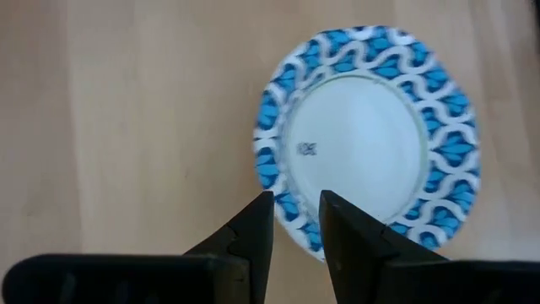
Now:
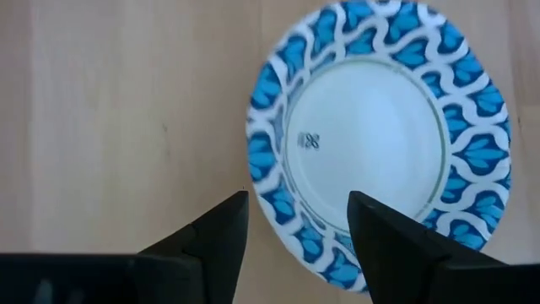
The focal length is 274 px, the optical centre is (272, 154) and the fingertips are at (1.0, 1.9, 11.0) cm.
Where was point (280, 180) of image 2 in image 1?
[284, 186]
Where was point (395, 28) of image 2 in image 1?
[371, 48]
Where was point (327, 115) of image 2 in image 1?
[321, 125]
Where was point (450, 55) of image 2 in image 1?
[420, 67]
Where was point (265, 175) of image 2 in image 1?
[273, 182]
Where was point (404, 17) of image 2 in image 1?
[378, 39]
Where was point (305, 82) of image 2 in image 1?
[300, 99]
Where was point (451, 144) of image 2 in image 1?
[429, 142]
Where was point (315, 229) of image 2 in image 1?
[317, 223]
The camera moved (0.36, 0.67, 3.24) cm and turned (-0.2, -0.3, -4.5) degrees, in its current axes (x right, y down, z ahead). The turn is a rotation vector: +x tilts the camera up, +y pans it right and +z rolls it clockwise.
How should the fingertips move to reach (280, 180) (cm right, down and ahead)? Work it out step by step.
In image 1: (284, 186)
Lens distortion: small
Corrected for the turn = (284, 186) rotated by (0.2, 0.3, 4.5) degrees = (283, 186)
Parallax in y = 186 − 180 = 6 px, too small to triangulate
Estimated depth ≈ 14.9 cm
Right of the camera = (x − centre x) × depth ÷ focal length = (280 − 272) × 14.9 ÷ 274 = 0.4 cm
Down from the camera = (y − centre y) × depth ÷ focal length = (180 − 154) × 14.9 ÷ 274 = 1.4 cm
From the fingertips = (right, down, depth) − fingertips = (0.4, 1.4, 14.9) − (1.0, 1.9, 11.0) = (-0.6, -0.5, 3.9) cm
Is that point where the fingertips would close? no
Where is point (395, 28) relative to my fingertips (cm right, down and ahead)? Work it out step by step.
In image 1: (371, 48)
Lens distortion: small
Corrected for the turn = (371, 48) rotated by (0.2, 0.3, 4.5) degrees = (381, 55)
Parallax in y = 55 − 28 = 27 px
Pixels from centre = 55 − 154 = -99 px
Depth = (focal length × move down − pixels from centre × move ahead) ÷ parallax = (274 × 0.67 − (-99) × 3.24) ÷ 27 = (183.58 − (-320.76)) ÷ 27 = 504.34 ÷ 27 = 18.7 cm
Right of the camera = (x − centre x) × depth ÷ focal length = (395 − 272) × 18.7 ÷ 274 = 8.4 cm
Down from the camera = (y − centre y) × depth ÷ focal length = (28 − 154) × 18.7 ÷ 274 = -8.6 cm
From the fingertips = (right, down, depth) − fingertips = (8.4, -8.6, 18.7) − (1.0, 1.9, 11.0) = (7.4, -10.5, 7.7) cm
Is that point where the fingertips would close? no
